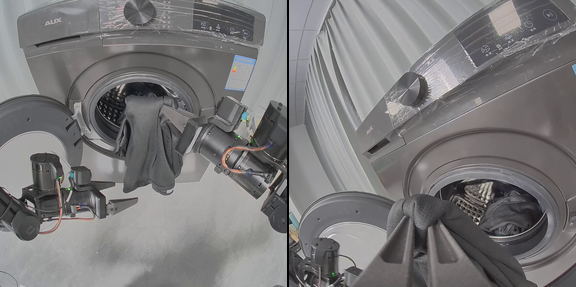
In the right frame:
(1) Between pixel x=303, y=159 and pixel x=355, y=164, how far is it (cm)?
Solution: It comes to 309.8 cm.
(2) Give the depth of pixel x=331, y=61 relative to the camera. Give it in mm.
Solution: Somewhere near 1055 mm.
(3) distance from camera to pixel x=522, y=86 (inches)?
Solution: The camera is 5.4 in from pixel x=522, y=86.
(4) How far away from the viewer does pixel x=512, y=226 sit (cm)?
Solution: The depth is 31.5 cm.
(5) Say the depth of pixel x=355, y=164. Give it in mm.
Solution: 1245 mm, roughly.
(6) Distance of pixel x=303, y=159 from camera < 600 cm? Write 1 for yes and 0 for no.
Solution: 1
